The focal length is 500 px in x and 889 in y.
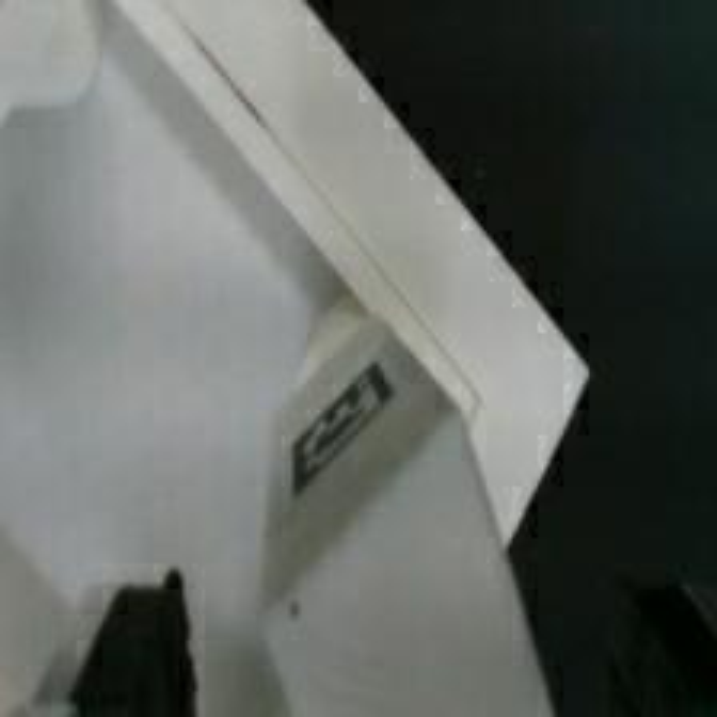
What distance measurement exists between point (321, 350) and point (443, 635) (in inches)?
3.16

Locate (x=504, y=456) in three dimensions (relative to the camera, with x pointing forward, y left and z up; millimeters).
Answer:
(139, -39, -16)

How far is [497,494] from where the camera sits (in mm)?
141

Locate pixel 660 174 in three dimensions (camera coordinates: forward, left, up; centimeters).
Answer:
(15.4, -9.0, 3.0)

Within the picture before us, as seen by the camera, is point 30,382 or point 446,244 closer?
point 446,244

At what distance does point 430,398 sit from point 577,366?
76mm

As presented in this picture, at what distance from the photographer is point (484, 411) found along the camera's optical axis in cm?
13.8

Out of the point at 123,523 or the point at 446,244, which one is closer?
the point at 446,244

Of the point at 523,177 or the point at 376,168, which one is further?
the point at 523,177

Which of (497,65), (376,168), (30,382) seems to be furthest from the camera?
(30,382)

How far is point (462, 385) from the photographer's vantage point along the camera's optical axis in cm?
13.8

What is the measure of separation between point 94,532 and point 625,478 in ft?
0.600

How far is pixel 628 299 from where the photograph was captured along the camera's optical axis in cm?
16.0

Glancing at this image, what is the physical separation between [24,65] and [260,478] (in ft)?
0.314

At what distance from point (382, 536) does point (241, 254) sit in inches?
4.29

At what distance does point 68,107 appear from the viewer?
16.0 cm

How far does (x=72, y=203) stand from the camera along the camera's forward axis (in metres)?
0.164

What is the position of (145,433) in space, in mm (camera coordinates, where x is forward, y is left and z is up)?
(174, 75, -16)

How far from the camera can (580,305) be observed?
0.161m

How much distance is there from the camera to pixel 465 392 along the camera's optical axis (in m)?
0.138

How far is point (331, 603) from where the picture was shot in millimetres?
69

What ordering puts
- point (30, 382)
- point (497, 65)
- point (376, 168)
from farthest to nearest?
point (30, 382), point (497, 65), point (376, 168)

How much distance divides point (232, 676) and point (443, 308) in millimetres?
111
